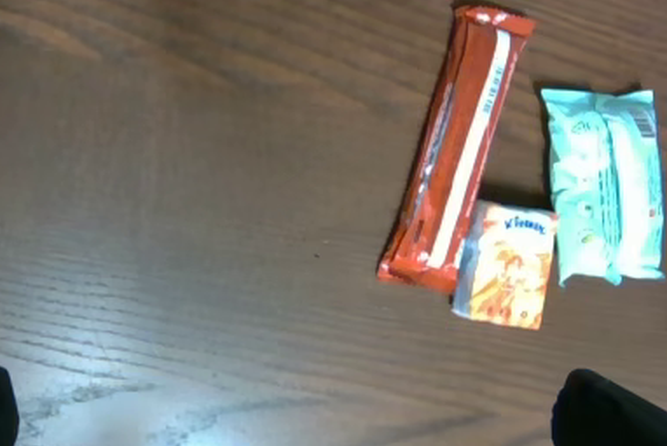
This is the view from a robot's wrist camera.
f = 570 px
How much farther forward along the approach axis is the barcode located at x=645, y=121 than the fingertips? The fingertips would draw even with the barcode located at x=645, y=121 after a forward move of 25.2cm.
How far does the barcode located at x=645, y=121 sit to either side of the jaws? Lining my fingers up with the barcode located at x=645, y=121 takes a sideways move of 21.7cm to the right.
